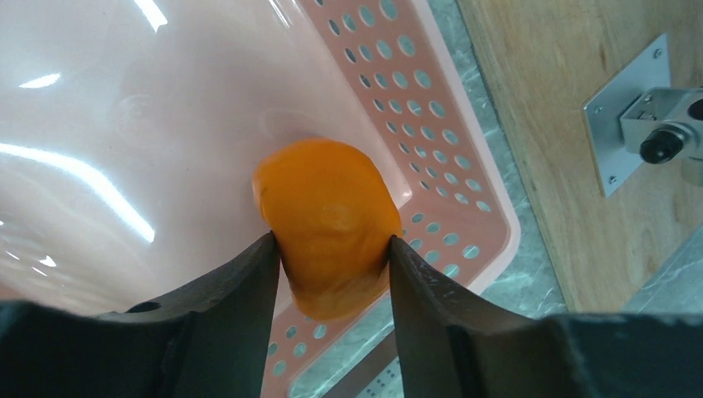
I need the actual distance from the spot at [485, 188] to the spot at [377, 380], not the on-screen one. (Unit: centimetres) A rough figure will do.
My estimate is 10 centimetres.
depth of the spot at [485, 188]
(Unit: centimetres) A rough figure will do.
Close to 17 centimetres.
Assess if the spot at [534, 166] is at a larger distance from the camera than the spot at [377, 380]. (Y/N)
Y
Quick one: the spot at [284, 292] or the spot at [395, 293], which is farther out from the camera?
The spot at [284, 292].
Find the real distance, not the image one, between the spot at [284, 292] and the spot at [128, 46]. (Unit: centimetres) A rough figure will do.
approx 15 centimetres
